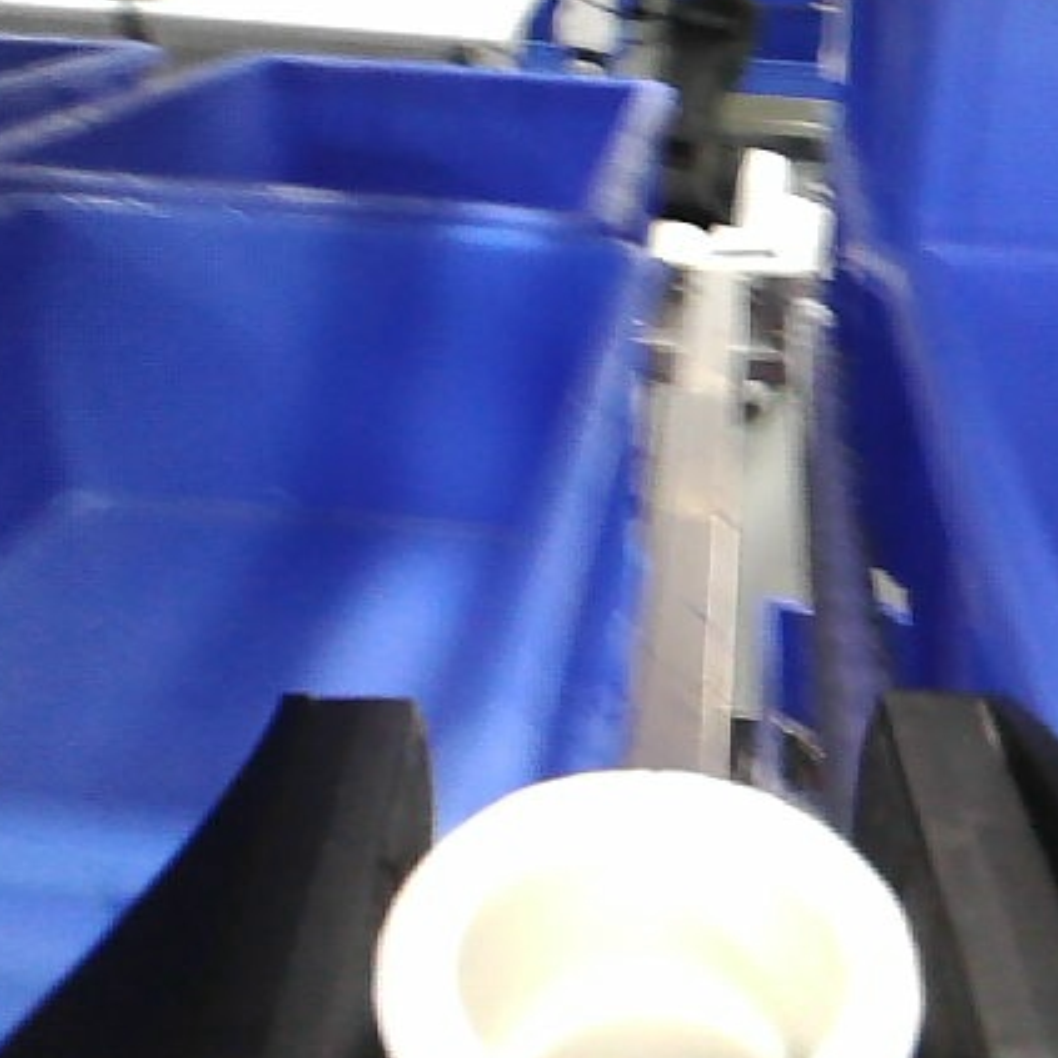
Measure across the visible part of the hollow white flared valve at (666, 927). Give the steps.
Real size ≈ 3.6 cm
Endpoints: (383, 927), (909, 927)
Size in pixels = 909 - 383 = 526 px
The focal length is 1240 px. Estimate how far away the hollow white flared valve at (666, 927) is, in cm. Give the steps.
Distance from the camera = focal length · real size / size in pixels = 1240 · 3.6 / 526 = 8.5 cm
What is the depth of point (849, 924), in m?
0.086
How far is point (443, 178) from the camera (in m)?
1.040
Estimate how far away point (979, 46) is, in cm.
56.4
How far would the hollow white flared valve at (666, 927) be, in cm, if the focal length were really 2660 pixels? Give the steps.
Distance from the camera = focal length · real size / size in pixels = 2660 · 3.6 / 526 = 18.2 cm
